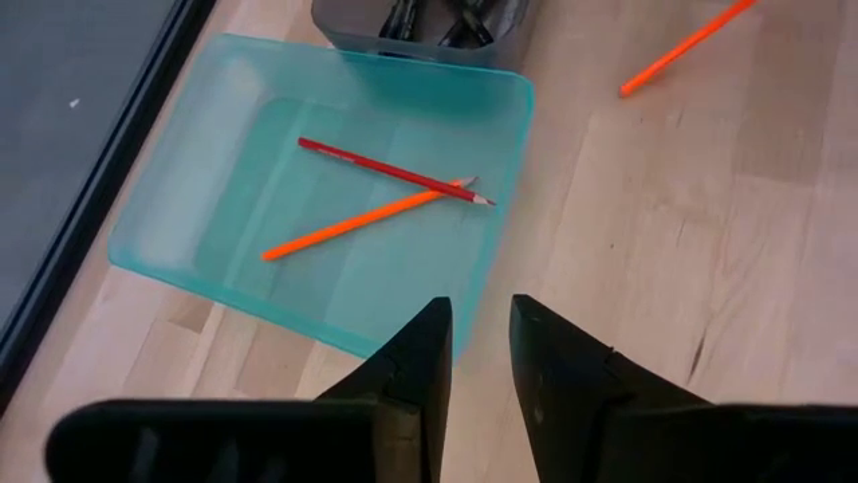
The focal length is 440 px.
[request] Side offset from my fingertips to the red pencil located at (311,145) in cm?
[reply] left by 11.0
[request] L/R offset to the orange pencil located at (421,199) from the tips in cm?
[reply] left by 1.9
[request] How do I get my jaws over to the orange stick located at (653,69)? Need all three directions. Report lengths in cm.
[reply] right by 14.7, up by 6.9, forward by 23.7
[request] how far up or down should you move the gripper, in its own frame, to line up on the red pencil located at (311,145) in cm?
[reply] up by 1.1
[request] How much farther forward along the gripper's axis is the red pencil located at (311,145) than the fingertips in cm? Just the number.
[reply] 26.3
